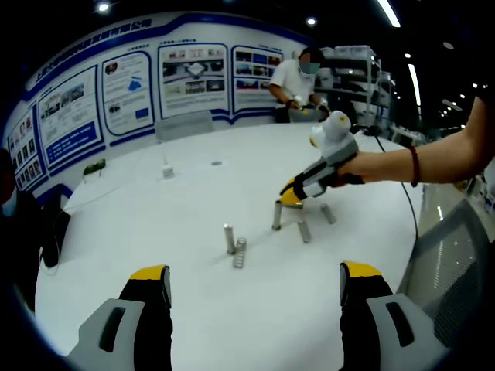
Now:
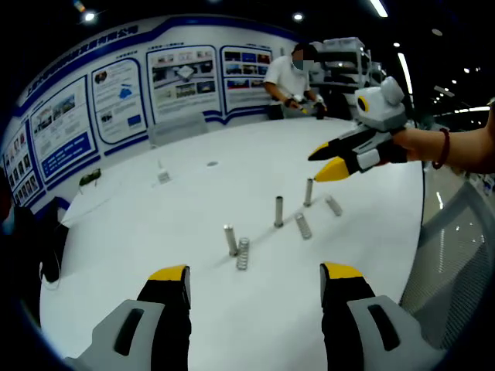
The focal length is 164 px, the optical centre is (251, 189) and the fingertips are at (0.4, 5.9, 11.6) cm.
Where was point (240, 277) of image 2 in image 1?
[237, 275]
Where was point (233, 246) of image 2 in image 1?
[231, 245]
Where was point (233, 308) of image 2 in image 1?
[227, 304]
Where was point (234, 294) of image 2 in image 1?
[229, 290]
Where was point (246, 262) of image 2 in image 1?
[242, 261]
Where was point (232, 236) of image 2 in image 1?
[231, 235]
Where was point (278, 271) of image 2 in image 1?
[273, 272]
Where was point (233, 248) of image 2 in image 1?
[231, 247]
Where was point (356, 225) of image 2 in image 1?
[353, 233]
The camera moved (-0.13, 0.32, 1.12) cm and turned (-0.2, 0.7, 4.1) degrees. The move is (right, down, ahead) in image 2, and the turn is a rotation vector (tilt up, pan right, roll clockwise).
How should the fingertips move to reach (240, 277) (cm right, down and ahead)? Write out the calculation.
In image 1: (237, 275)
Lens distortion: small
Without the rotation = (237, 275) rotated by (0.2, -0.7, -4.1) degrees = (241, 275)
Disparity in y = 275 − 277 = -2 px, too small to triangulate
Depth by eye ≈ 20.0 cm
Right of the camera ≈ -1.5 cm
Down from the camera ≈ 11.9 cm
Offset = (right, down, depth) − fingertips = (-1.5, 11.9, 20.0) − (0.4, 5.9, 11.6) = (-1.9, 6.0, 8.4) cm
Would closing now pinch that exact spot? no
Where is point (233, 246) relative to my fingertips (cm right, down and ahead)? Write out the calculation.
In image 1: (231, 245)
Lens distortion: small
Without the rotation = (231, 245) rotated by (0.2, -0.7, -4.1) degrees = (233, 246)
Disparity in x = 233 − 233 = 0 px, too small to triangulate
Depth by eye ≈ 21.8 cm
Right of the camera ≈ -2.6 cm
Down from the camera ≈ 8.0 cm
Offset = (right, down, depth) − fingertips = (-2.6, 8.0, 21.8) − (0.4, 5.9, 11.6) = (-3.0, 2.1, 10.2) cm
Would closing now pinch that exact spot? no
